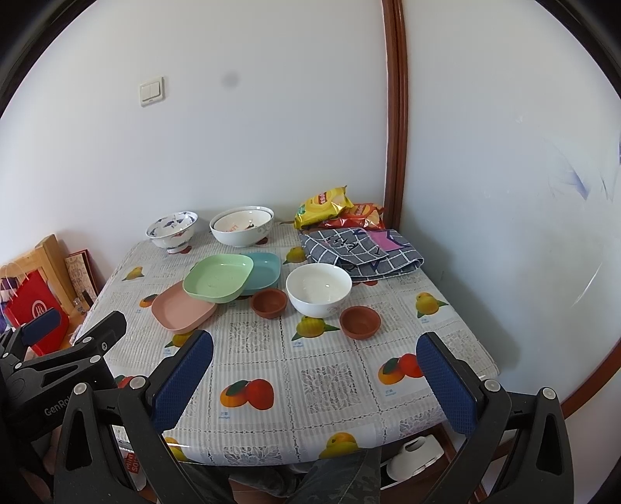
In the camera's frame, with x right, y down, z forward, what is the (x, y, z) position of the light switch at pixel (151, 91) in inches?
(-20.1, -21.3, 18.3)
